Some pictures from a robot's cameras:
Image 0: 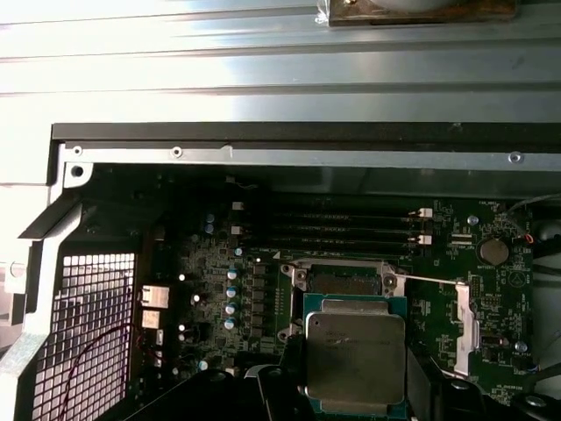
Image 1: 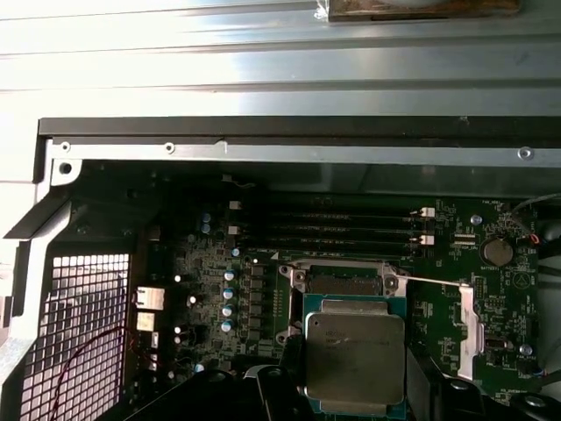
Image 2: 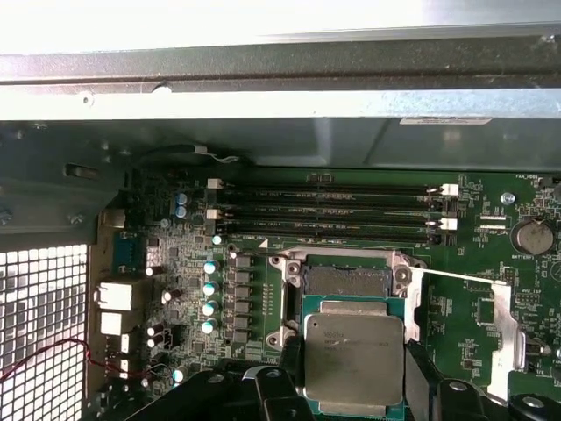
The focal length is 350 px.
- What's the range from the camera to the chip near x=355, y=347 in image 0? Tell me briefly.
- Somewhere near 14.8 centimetres.
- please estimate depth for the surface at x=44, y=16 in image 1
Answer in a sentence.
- The camera is 36.9 centimetres from the surface at x=44, y=16 in image 1.
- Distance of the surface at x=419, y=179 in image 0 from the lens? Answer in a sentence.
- That's 21.9 centimetres.
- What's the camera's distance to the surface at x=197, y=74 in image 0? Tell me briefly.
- Estimated at 34.0 centimetres.
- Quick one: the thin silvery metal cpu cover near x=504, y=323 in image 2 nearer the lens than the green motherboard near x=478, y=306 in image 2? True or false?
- True.
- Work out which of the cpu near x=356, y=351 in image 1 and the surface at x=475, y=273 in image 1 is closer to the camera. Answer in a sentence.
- The cpu near x=356, y=351 in image 1 is in front.
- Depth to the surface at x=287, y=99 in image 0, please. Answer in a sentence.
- I'd say 32.3 centimetres.
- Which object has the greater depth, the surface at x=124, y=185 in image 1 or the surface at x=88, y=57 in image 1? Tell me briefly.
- Looks like the surface at x=88, y=57 in image 1.
